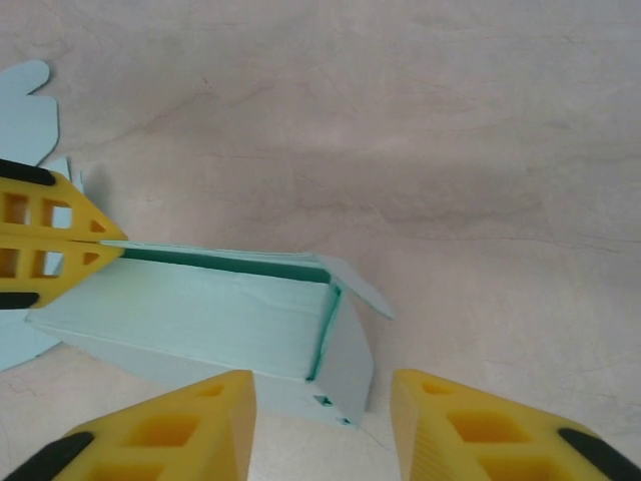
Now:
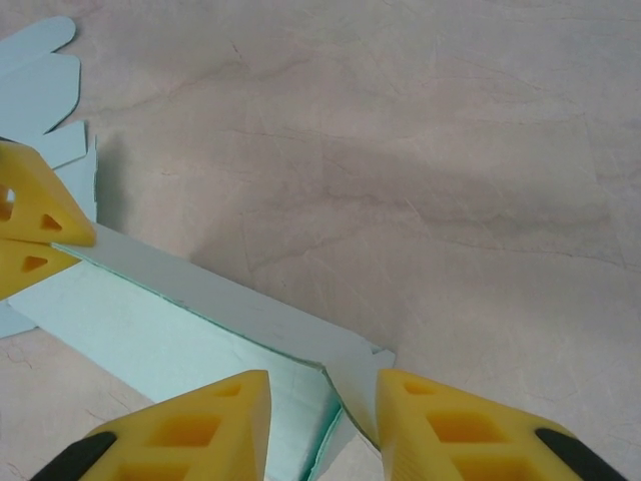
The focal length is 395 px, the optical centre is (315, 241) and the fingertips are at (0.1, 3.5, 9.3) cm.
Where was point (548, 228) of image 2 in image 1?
[492, 218]
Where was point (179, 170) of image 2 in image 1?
[162, 196]
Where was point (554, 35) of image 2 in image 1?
[481, 52]
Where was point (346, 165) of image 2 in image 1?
[314, 178]
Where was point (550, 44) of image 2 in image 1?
[479, 60]
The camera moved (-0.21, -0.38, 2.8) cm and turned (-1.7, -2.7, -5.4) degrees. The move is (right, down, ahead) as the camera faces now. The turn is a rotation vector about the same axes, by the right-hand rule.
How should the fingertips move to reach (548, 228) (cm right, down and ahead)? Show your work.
In image 1: (492, 218)
Lens distortion: small
With the camera's turn undone = (492, 218) rotated by (1.7, 2.7, 5.4) degrees = (517, 224)
Shift in x = 517 - 548 = -31 px
Pixels from centre = 517 - 315 = 202 px
Depth = (focal length × move right - pixels from centre × move ahead) / shift = (395 × (-0.21) - 202 × 2.8) / (-31) = (-82.95 - 565.6) / (-31) = -648.55 / (-31) = 20.9 cm
Right of the camera = (x - centre x) × depth / focal length = (548 - 315) × 20.9 / 395 = 12.3 cm
Down from the camera = (y - centre y) × depth / focal length = (228 - 241) × 20.9 / 395 = -0.7 cm
From the fingertips = (right, down, depth) - fingertips = (12.3, -0.7, 20.9) - (0.1, 3.5, 9.3) = (12.2, -4.2, 11.6) cm
Would closing now pinch that exact spot? no
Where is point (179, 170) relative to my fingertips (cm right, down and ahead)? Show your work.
In image 1: (162, 196)
Lens distortion: small, but the point shifts too little to triangulate reliably
Depth by eye ≈ 30.1 cm
Right of the camera = (x - centre x) × depth / focal length = (179 - 315) × 30.1 / 395 = -10.4 cm
Down from the camera = (y - centre y) × depth / focal length = (170 - 241) × 30.1 / 395 = -5.4 cm
From the fingertips = (right, down, depth) - fingertips = (-10.4, -5.4, 30.1) - (0.1, 3.5, 9.3) = (-10.5, -8.9, 20.8) cm
Would closing now pinch that exact spot? no
